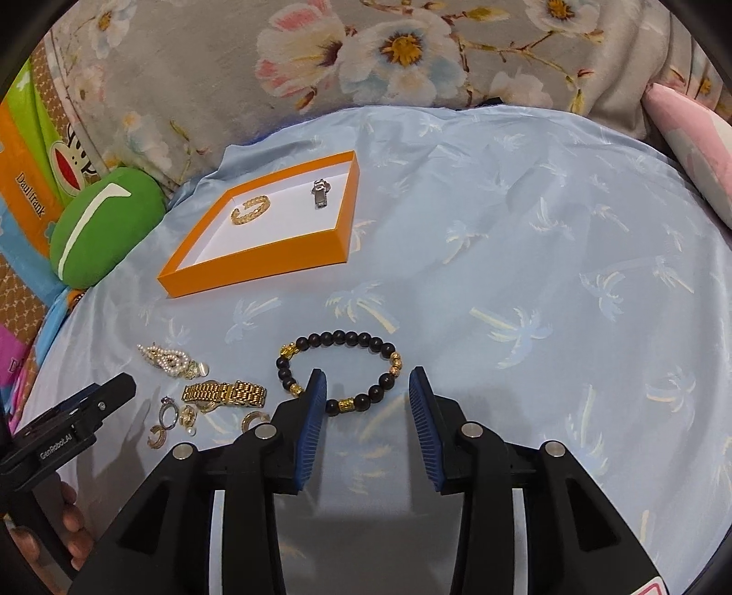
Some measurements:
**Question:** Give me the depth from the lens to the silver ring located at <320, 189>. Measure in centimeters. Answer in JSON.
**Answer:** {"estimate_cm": 31.5}

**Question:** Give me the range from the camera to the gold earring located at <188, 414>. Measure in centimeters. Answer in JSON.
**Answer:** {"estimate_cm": 15.2}

